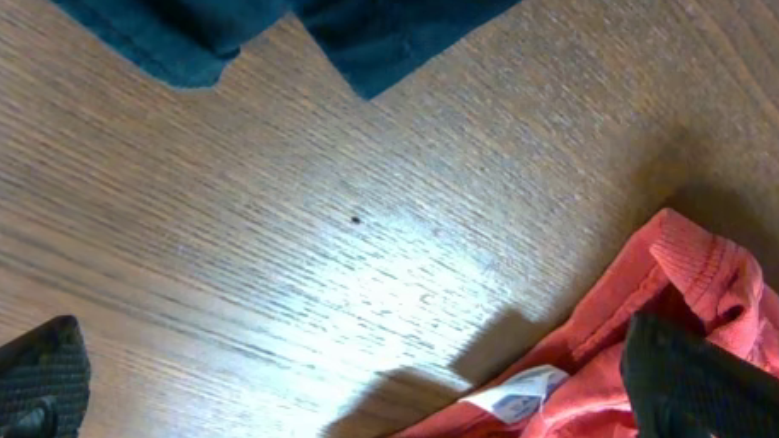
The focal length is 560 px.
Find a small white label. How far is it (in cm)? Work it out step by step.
Pixel: (512, 401)
Opposite edges: (486, 411), (566, 375)
Span in the image = √((566 − 486)² + (411 − 375)²) = 88 px
True span ≈ 3.4 cm
Depth = focal length × true span / span in the image = 560 × 3.4 / 88 = 21.6 cm
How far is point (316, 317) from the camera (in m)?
0.181
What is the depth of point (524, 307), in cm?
19.3
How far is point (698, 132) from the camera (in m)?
0.164
